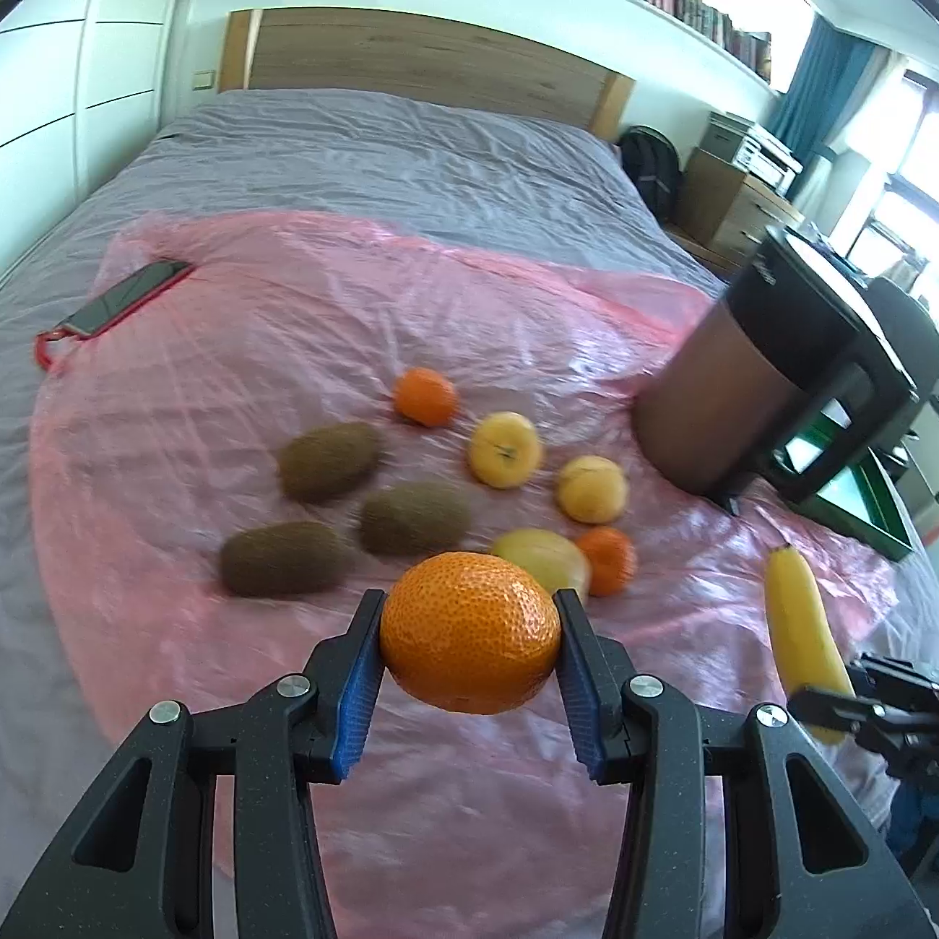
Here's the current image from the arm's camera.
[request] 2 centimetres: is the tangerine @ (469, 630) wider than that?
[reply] yes
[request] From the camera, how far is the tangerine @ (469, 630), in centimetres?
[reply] 8.9 centimetres
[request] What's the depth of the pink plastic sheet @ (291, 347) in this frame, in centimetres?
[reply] 31.8 centimetres
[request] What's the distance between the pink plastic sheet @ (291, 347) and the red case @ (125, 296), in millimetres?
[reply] 250 millimetres
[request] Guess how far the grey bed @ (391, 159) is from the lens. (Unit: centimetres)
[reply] 76.9 centimetres
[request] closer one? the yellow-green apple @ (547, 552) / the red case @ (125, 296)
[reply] the yellow-green apple
